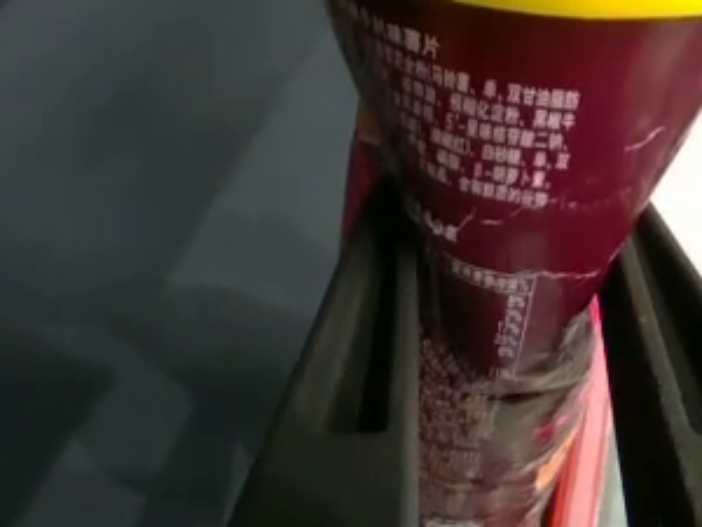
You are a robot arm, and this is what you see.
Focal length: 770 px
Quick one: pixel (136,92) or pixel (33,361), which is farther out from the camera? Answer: pixel (136,92)
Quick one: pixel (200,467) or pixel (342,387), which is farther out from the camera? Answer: pixel (200,467)
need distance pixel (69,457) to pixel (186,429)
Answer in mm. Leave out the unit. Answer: 34
